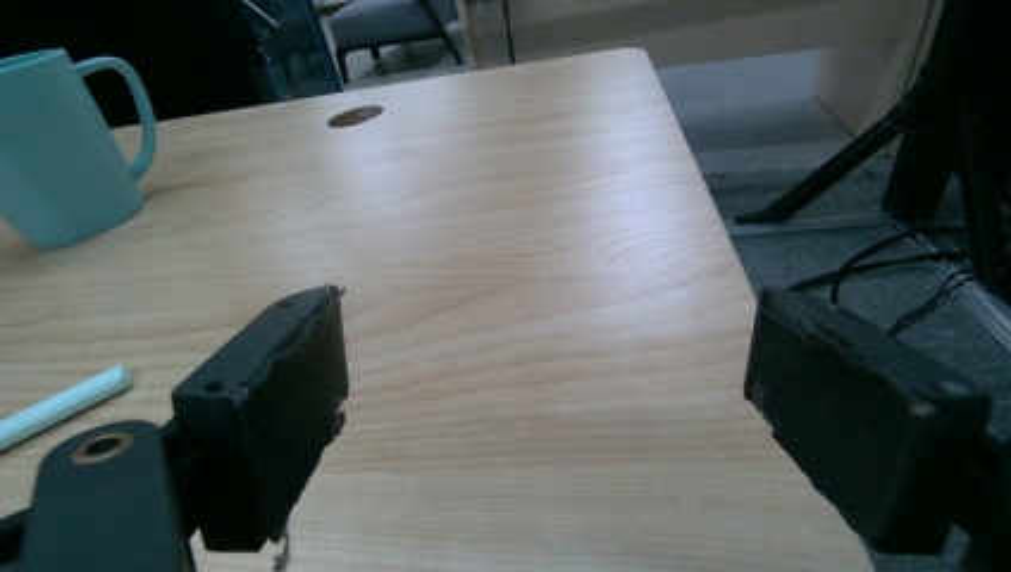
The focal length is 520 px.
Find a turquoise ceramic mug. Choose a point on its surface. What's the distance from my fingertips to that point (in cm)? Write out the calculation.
Where the fingertips would meet: pixel (545, 315), depth ≈ 11.2 cm
Turquoise ceramic mug: pixel (72, 196), depth ≈ 31.9 cm
Forward = object depth - fingertip depth = 31.9 - 11.2 = 20.7 cm
Right of the fingertips ≈ -27.7 cm
Down from the fingertips ≈ -6.2 cm
Total distance = √(forward² + right² + down²) = √(20.7² + (-27.7)² + (-6.2)²) = 35.1 cm
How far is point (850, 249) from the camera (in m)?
1.232
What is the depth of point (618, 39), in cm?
138.8
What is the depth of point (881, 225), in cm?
128.2
